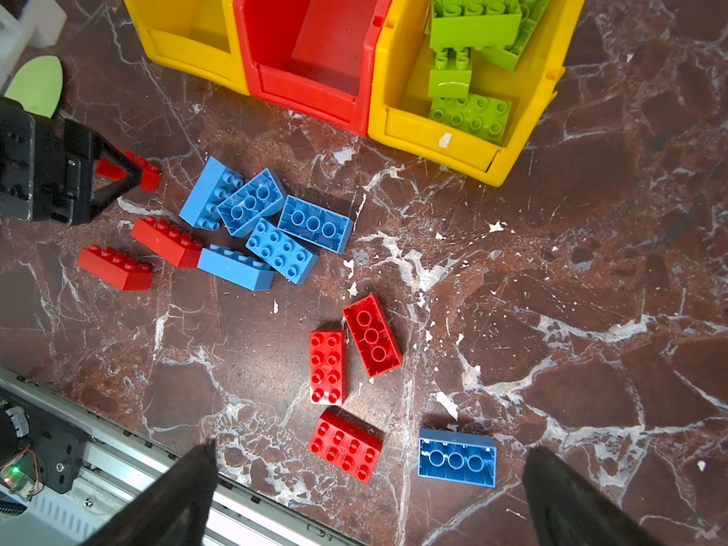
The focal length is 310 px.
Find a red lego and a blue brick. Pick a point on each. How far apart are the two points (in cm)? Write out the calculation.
Red lego: at (341, 444), depth: about 29.3 cm
Blue brick: at (459, 457), depth: about 27.6 cm
Difference in the image plane: about 10.4 cm
Depth difference = 29.3 - 27.6 = 1.7 cm
Total distance = sqrt(difference in the image plane^2 + depth difference^2) = sqrt(10.4^2 + 1.7^2) = 10.5 cm
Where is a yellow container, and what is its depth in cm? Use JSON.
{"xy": [400, 126], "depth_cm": 25.7}
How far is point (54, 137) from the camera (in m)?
0.212
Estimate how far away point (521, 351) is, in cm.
28.0
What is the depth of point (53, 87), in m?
0.368
